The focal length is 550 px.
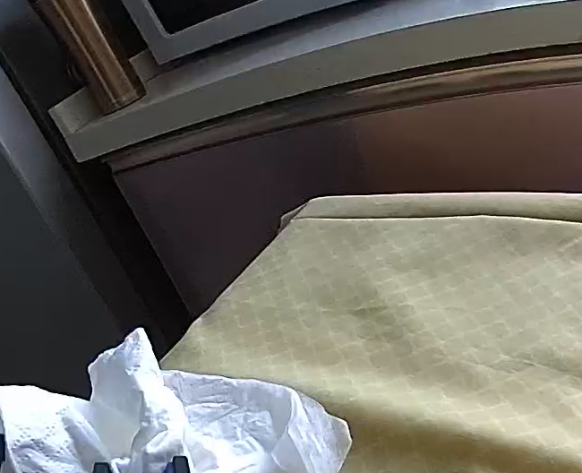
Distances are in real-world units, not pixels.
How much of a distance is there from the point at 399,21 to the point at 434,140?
0.122 m

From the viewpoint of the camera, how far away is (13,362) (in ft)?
2.958

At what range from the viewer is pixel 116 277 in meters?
0.747

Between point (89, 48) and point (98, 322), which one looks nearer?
point (89, 48)

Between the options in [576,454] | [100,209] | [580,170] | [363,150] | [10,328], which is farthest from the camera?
[10,328]

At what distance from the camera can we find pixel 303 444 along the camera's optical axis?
14.1 centimetres

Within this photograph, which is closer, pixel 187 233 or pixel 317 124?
pixel 317 124

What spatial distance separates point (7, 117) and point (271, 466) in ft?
2.071

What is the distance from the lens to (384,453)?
0.679 feet

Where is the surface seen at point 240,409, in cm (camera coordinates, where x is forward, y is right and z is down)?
(13.9, -1.3, 4.5)

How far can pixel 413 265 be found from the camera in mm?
309

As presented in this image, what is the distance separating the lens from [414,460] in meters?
0.200

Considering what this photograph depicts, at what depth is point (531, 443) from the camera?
0.610 ft

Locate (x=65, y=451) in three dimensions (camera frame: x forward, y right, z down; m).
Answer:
(0.108, -0.049, 0.048)

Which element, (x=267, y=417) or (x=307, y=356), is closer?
(x=267, y=417)

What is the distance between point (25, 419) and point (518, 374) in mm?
196

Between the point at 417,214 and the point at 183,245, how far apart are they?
449 millimetres

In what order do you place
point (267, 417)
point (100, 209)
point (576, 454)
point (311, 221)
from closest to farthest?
1. point (267, 417)
2. point (576, 454)
3. point (311, 221)
4. point (100, 209)

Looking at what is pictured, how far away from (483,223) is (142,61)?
63.2 centimetres

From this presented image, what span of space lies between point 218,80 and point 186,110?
5.9 centimetres

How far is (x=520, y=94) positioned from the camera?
0.483 meters

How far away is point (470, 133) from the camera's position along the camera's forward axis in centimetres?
52.4

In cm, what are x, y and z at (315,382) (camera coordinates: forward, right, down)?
(24.9, 1.3, 6.6)
